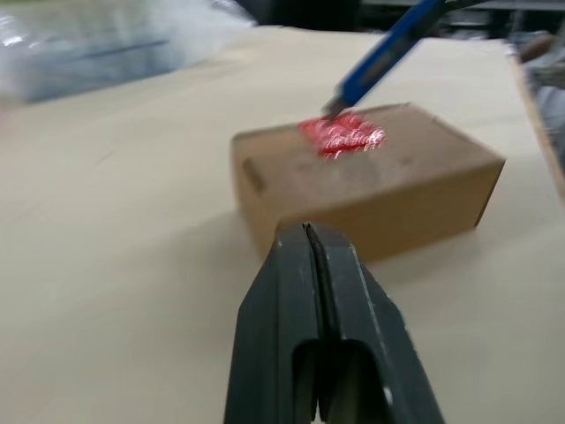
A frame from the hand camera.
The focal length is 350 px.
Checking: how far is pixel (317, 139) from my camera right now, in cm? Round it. 22 cm
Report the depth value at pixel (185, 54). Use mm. 527 mm
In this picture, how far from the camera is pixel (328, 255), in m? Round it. 0.07 m
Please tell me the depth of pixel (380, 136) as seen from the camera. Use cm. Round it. 23 cm
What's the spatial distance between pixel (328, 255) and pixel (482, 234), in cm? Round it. 19 cm
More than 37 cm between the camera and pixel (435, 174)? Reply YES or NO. NO
